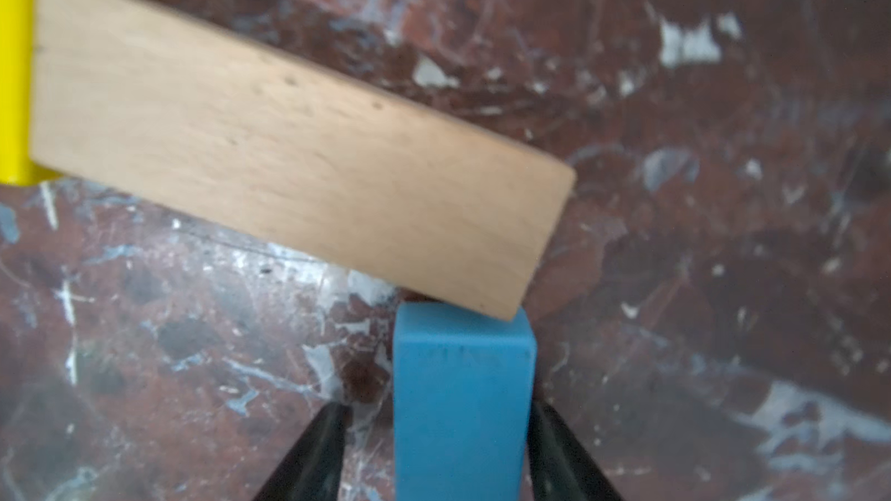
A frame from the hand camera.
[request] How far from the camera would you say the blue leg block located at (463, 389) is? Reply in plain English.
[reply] 7.8cm or so.
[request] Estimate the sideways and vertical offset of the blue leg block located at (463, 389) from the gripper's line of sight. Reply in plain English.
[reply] Move 0.6cm right and 2.0cm up.
